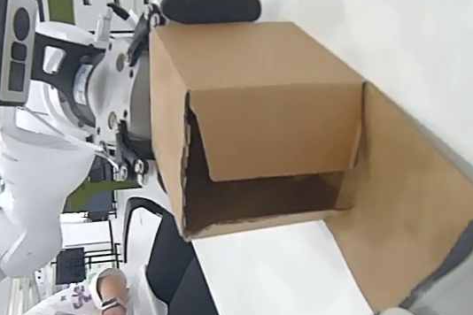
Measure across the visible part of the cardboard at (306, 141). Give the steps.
Real size: about 8.4 cm
Edges: (236, 230), (359, 75)
Size in pixels = sqrt((359 - 236)^2 + (230 - 75)^2) = 198 px
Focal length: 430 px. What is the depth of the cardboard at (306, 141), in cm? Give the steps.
Depth = focal length * real size / size in pixels = 430 * 8.4 / 198 = 18.2 cm
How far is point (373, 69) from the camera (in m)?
0.173
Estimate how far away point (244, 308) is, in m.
0.395
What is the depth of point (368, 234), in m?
0.174
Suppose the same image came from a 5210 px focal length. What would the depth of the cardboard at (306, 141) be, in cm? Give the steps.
Depth = focal length * real size / size in pixels = 5210 * 8.4 / 198 = 221.0 cm
